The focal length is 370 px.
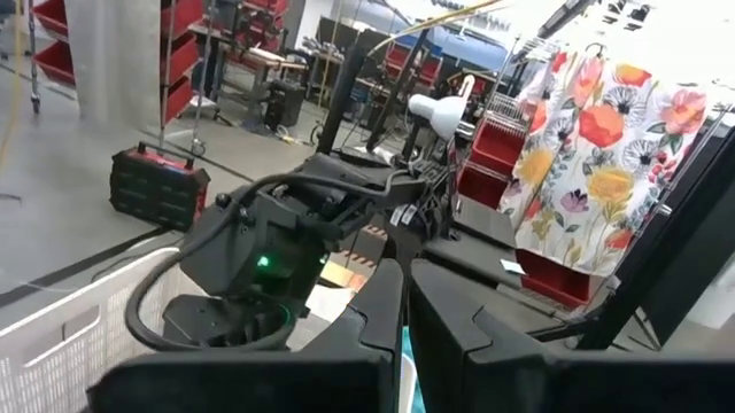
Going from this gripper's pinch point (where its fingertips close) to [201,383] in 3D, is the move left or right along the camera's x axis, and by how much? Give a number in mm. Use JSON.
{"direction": "left", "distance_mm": 26}

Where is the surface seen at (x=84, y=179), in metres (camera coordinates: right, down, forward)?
(-1.951, -0.209, 2.509)

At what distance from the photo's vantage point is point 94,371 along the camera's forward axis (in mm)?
432

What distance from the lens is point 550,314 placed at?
289.2 cm

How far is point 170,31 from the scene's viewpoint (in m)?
2.686

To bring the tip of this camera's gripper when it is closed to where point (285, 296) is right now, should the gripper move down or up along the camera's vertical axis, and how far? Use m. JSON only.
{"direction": "down", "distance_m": 0.053}

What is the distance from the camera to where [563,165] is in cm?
240.9

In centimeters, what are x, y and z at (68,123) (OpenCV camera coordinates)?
(-256.6, -73.8, 312.3)

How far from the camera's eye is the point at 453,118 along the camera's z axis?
1.061 metres

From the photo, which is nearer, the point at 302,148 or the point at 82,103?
the point at 82,103

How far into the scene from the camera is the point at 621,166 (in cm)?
232.7

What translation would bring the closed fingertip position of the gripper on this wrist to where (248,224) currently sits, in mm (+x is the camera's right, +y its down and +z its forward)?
(-97, -9, 154)

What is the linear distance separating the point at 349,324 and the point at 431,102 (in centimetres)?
108.6

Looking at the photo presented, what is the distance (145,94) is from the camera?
112.16 inches

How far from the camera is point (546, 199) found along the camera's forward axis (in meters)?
2.486

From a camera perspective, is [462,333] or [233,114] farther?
[233,114]

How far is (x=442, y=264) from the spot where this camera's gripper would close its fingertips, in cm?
109.3

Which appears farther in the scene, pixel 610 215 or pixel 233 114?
pixel 233 114

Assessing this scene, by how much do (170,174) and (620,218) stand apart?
2843 mm

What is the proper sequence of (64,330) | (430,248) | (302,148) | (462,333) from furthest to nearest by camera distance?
(302,148)
(430,248)
(64,330)
(462,333)

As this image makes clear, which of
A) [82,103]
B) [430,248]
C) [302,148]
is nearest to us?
[430,248]

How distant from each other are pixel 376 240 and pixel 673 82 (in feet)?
7.350

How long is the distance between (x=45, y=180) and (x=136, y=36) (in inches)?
46.29

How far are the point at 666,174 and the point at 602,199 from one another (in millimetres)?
373

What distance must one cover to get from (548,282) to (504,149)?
102.3 cm

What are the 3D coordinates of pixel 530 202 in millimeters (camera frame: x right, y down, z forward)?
(1078, -52, 2512)

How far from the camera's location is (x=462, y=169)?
269.9cm
